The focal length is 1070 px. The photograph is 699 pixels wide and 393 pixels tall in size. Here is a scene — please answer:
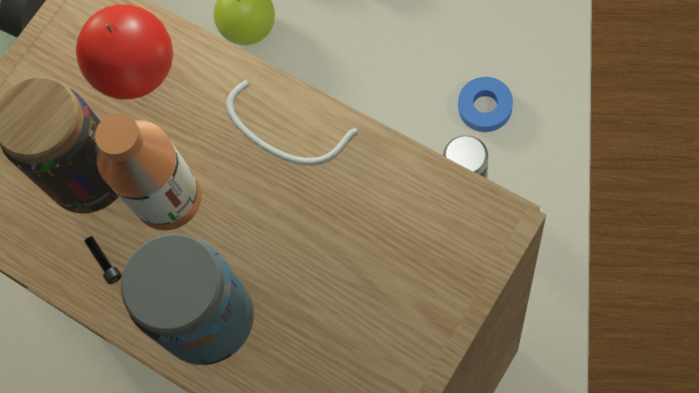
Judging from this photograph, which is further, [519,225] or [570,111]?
[570,111]

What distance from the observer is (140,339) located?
0.82 metres

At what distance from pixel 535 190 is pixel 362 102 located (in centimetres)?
25.8

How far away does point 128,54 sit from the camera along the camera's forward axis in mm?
826

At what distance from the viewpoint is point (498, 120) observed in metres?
1.38

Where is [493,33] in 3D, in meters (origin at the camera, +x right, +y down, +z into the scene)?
(0.194, -0.220, 1.446)

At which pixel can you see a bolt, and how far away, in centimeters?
(103, 261), 83.0 centimeters

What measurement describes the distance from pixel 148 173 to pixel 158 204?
1.74 inches

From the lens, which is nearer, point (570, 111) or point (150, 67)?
point (150, 67)

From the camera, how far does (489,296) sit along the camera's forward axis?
79.8 cm

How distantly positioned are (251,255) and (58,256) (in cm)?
15.3

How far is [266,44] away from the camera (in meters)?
1.48

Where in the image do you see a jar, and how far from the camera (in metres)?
(187, 299), 0.709 metres

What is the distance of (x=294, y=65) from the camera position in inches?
57.52

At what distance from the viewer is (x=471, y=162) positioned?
1.24 metres

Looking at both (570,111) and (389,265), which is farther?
(570,111)

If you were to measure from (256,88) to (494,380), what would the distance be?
493mm

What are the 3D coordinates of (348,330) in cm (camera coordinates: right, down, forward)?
(-0.1, 10.0, 80.1)

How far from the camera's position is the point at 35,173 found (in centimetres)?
76.6
